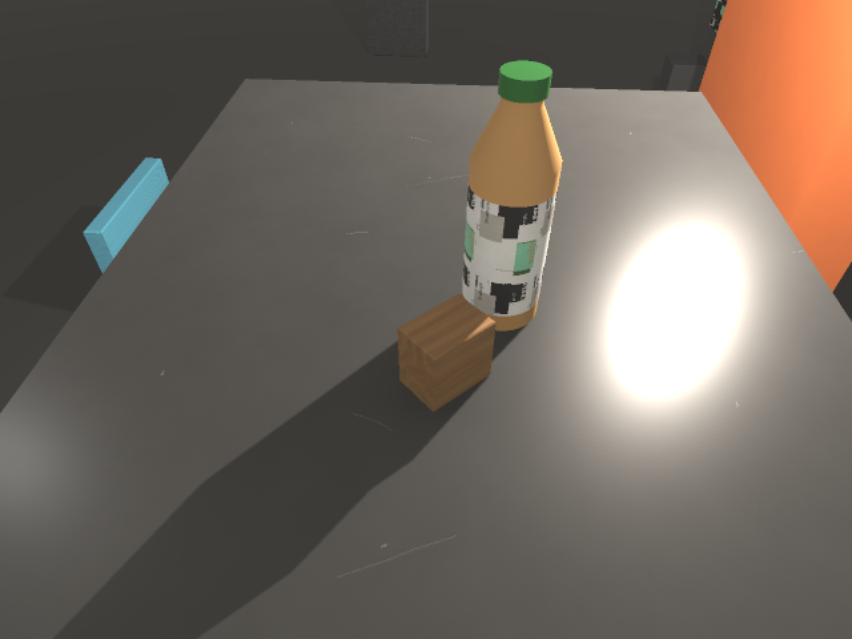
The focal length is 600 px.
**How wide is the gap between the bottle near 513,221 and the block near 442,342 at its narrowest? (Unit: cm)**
approximately 2.9 cm

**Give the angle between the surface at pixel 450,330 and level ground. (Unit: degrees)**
approximately 0 degrees

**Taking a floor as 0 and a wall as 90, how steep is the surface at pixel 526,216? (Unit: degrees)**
approximately 90 degrees

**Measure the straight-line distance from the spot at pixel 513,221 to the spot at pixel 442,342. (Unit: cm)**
approximately 9.0 cm

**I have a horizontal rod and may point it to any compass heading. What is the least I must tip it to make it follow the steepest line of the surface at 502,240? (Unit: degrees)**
approximately 90 degrees

